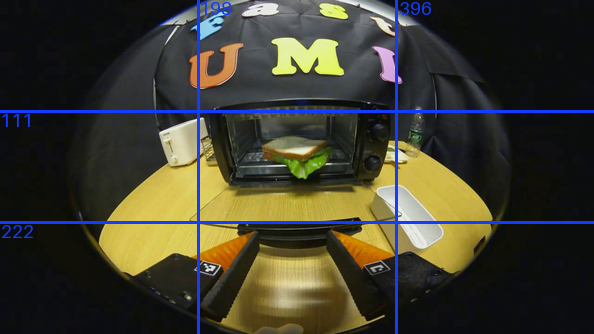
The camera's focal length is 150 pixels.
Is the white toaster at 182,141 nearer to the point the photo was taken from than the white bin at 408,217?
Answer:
no
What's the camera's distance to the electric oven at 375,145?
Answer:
The camera is 10.3 inches from the electric oven at 375,145.
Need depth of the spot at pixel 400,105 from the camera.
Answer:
I'd say 23.8 inches.
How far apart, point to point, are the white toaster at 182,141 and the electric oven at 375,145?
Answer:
Best guess: 22.4 inches.
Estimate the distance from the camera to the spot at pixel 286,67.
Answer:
About 20.5 inches from the camera.
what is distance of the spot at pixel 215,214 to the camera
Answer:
Roughly 10.0 inches.
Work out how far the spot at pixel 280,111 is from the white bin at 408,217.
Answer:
Straight line: 12.7 inches.
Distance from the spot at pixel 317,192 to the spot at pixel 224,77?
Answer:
Approximately 28.1 inches.
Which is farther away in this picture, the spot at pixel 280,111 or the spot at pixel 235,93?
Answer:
The spot at pixel 235,93.
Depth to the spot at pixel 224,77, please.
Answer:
Around 20.3 inches.
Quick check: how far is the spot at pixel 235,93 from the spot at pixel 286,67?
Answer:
My estimate is 10.6 inches.
